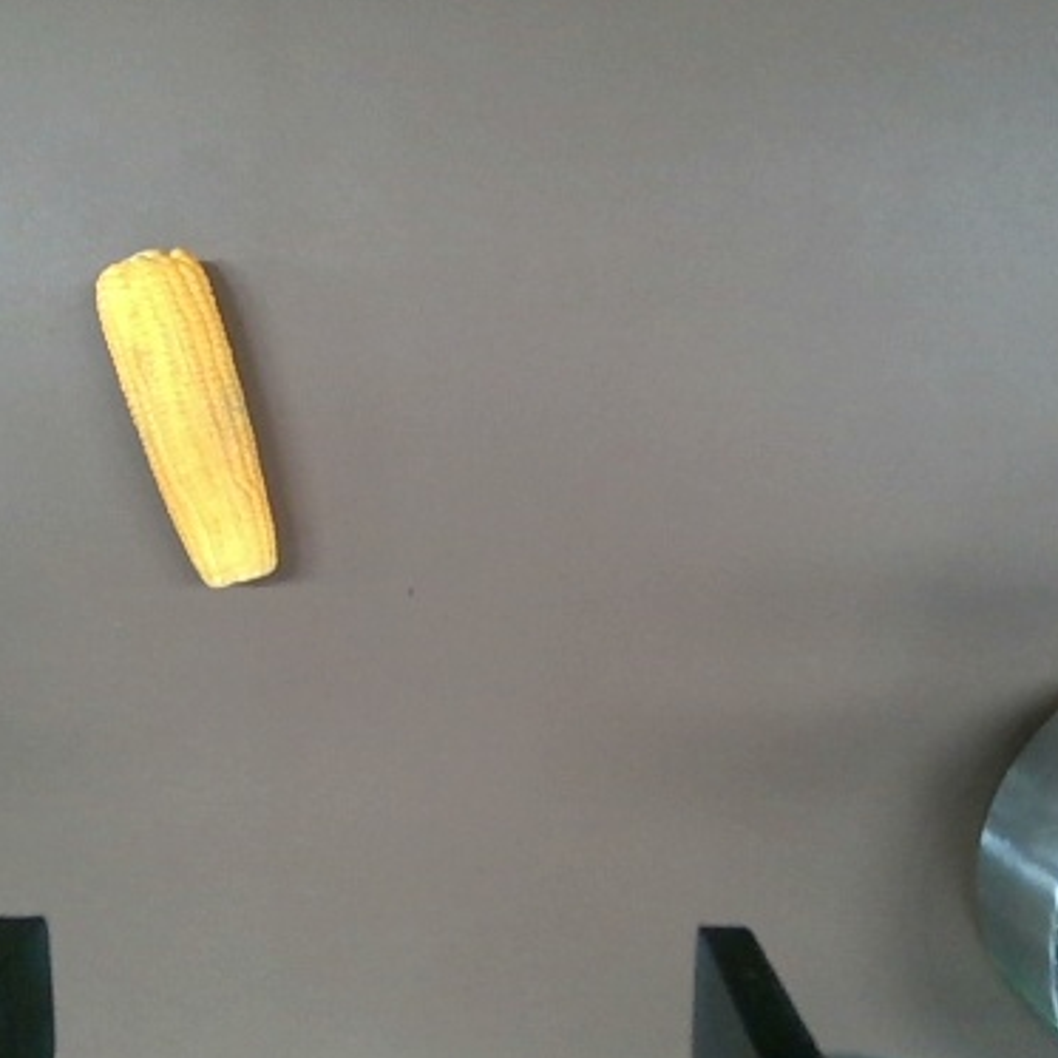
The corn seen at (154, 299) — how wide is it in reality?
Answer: 1.9 inches
